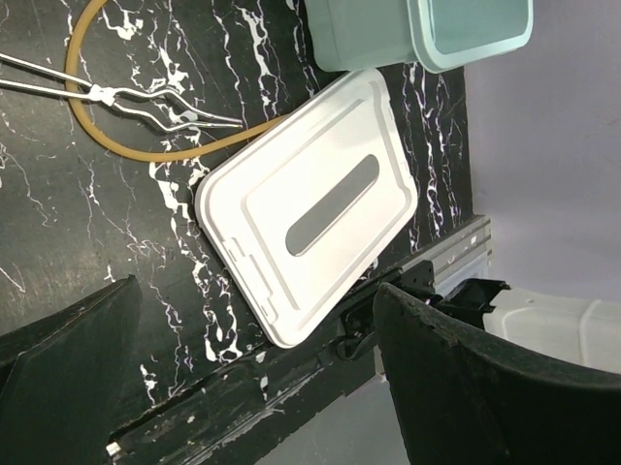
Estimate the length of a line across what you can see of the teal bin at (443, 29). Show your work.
Real size: about 22.8 cm
Edges: (311, 36), (529, 36)
Apparent size = 529 - 311 = 218 px
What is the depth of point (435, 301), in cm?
52.5
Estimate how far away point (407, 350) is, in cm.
11.3
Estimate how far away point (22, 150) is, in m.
0.29
